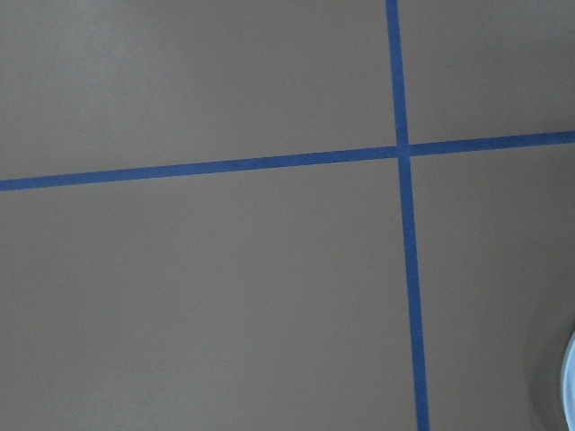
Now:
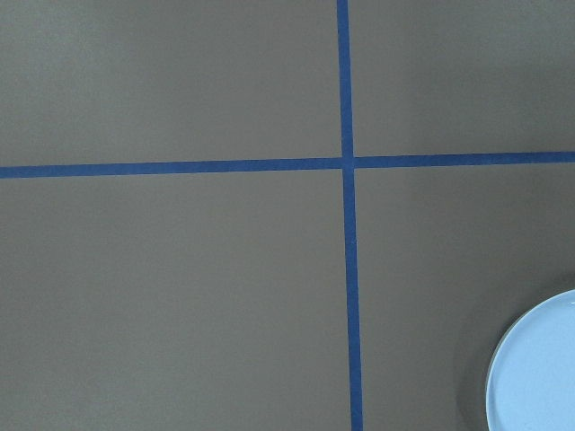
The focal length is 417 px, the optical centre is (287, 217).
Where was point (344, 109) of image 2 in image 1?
[396, 96]
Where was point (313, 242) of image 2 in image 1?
[370, 235]
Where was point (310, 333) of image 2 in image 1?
[371, 327]
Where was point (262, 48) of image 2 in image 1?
[309, 41]
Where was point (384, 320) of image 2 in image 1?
[449, 312]
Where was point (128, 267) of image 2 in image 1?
[187, 266]
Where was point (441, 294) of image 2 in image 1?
[509, 284]
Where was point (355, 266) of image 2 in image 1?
[415, 257]
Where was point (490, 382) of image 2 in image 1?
[567, 375]
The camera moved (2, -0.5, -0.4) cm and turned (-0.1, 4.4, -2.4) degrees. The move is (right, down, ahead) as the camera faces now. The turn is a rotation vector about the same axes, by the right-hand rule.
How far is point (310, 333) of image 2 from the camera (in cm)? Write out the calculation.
Match in image 1: (371, 327)
Lens distortion: small
Without the rotation = (371, 327) rotated by (0.1, -4.4, 2.4) degrees = (334, 328)
Parallax in x = 334 - 310 = 24 px
Pixels from centre = 334 - 287 = 47 px
Depth = (focal length * move right - pixels from centre * move ahead) / parallax = (417 * 2 - 47 * (-0.4)) / 24 = (834 - (-18.8)) / 24 = 852.8 / 24 = 35.5 cm
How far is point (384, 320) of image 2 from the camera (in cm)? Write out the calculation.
Match in image 1: (449, 312)
Lens distortion: small
Without the rotation = (449, 312) rotated by (0.1, -4.4, 2.4) degrees = (409, 315)
Parallax in x = 409 - 384 = 25 px
Pixels from centre = 409 - 287 = 122 px
Depth = (focal length * move right - pixels from centre * move ahead) / parallax = (417 * 2 - 122 * (-0.4)) / 25 = (834 - (-48.8)) / 25 = 882.8 / 25 = 35.3 cm
